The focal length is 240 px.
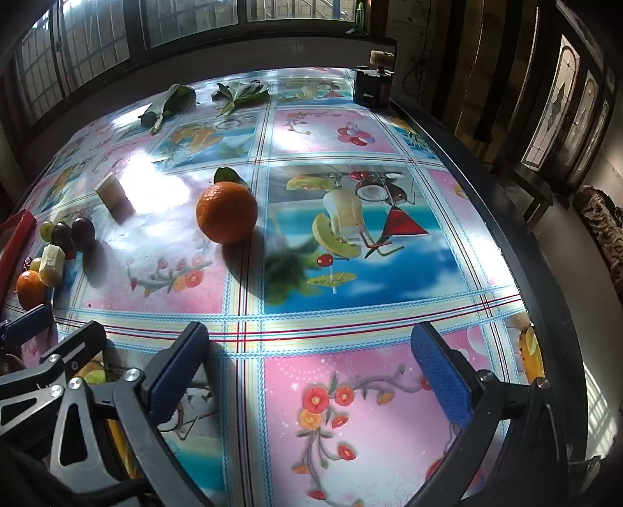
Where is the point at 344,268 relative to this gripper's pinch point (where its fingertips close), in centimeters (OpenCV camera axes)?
(1.9, -3.0, 0.5)

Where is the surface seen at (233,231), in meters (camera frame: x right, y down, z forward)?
(-0.042, -0.014, 0.128)

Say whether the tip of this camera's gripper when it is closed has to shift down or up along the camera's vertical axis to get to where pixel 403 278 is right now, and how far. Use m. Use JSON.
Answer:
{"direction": "up", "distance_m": 0.024}

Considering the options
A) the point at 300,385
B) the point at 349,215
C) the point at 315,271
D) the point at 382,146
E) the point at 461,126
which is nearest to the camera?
the point at 300,385

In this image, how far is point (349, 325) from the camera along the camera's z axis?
0.376 feet

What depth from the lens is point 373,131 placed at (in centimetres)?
24.1

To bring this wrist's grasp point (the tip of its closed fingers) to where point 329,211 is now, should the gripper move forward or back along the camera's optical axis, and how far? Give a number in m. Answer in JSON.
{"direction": "forward", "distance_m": 0.031}

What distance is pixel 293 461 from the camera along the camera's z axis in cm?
7.6

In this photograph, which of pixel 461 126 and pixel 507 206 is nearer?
pixel 507 206

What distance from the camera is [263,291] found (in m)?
0.126

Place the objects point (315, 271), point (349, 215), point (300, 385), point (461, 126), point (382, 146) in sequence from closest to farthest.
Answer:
point (300, 385) < point (315, 271) < point (349, 215) < point (382, 146) < point (461, 126)

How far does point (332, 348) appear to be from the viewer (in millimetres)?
108

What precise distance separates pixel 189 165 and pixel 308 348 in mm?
199

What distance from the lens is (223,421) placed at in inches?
3.37

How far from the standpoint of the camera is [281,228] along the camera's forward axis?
152 millimetres

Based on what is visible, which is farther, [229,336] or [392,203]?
[392,203]

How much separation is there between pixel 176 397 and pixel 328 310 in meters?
0.083

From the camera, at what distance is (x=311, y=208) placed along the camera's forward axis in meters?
0.163

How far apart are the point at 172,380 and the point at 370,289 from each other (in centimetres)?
10.4

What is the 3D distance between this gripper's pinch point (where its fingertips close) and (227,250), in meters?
0.067

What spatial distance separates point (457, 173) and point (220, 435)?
0.270 metres

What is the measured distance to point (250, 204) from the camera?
12.9cm

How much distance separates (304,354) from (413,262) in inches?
3.32

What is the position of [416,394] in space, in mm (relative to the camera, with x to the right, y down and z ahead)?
(51, 65, 92)

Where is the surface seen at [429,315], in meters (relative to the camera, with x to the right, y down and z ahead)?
(0.066, 0.032, 0.116)

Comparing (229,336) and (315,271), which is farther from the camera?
(315,271)

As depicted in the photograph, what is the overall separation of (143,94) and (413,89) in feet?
4.870
